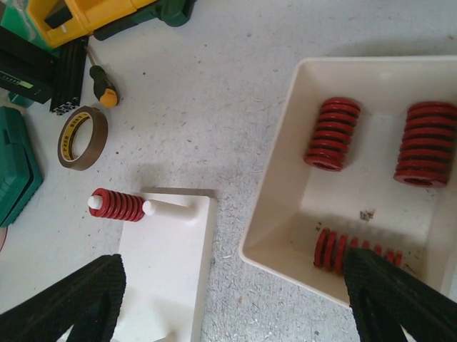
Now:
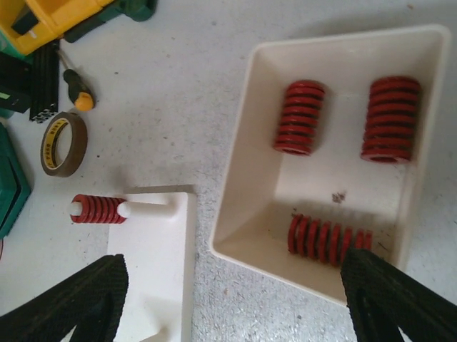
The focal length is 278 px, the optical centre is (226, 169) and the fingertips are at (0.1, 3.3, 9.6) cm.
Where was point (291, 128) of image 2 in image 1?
[325, 142]
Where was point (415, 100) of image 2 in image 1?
[454, 125]
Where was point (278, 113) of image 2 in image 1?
[311, 127]
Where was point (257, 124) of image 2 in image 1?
[293, 135]
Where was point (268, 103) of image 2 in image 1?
[304, 116]
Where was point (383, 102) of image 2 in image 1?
[421, 126]
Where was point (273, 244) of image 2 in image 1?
[294, 256]
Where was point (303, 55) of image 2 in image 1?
[346, 73]
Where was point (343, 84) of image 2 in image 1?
[379, 104]
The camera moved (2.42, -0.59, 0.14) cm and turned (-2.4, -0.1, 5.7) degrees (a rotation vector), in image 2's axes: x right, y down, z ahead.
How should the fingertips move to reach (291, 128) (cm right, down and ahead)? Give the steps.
Match in image 1: (325, 142)
Lens distortion: small
Corrected for the turn = (325, 142) rotated by (2.4, 0.1, -5.7) degrees = (322, 120)
Shift in x = 322 - 291 = 31 px
Pixels from centre = 322 - 226 = 96 px
Depth = (focal length × move right - pixels from centre × move ahead) / shift = (278 × 2.42 - 96 × 0.14) / 31 = (672.76 - 13.44) / 31 = 659.32 / 31 = 21.3 cm
Right of the camera = (x - centre x) × depth / focal length = (291 - 226) × 21.3 / 278 = 5.0 cm
Down from the camera = (y - centre y) × depth / focal length = (128 - 169) × 21.3 / 278 = -3.1 cm
From the fingertips = (right, down, depth) - fingertips = (5.0, -3.1, 21.3) - (0.1, 3.3, 9.6) = (4.9, -6.4, 11.7) cm
If I closed now, would that point be between the fingertips? no
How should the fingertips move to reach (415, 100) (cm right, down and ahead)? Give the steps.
Match in image 1: (454, 125)
Lens distortion: small
Corrected for the turn = (454, 125) rotated by (2.4, 0.1, -5.7) degrees = (451, 90)
Shift in x = 451 - 415 = 36 px
Pixels from centre = 451 - 226 = 225 px
Depth = (focal length × move right - pixels from centre × move ahead) / shift = (278 × 2.42 - 225 × 0.14) / 36 = (672.76 - 31.5) / 36 = 641.26 / 36 = 17.8 cm
Right of the camera = (x - centre x) × depth / focal length = (415 - 226) × 17.8 / 278 = 12.1 cm
Down from the camera = (y - centre y) × depth / focal length = (100 - 169) × 17.8 / 278 = -4.4 cm
From the fingertips = (right, down, depth) - fingertips = (12.1, -4.4, 17.8) - (0.1, 3.3, 9.6) = (12.0, -7.7, 8.2) cm
If I closed now, would that point be between the fingertips? no
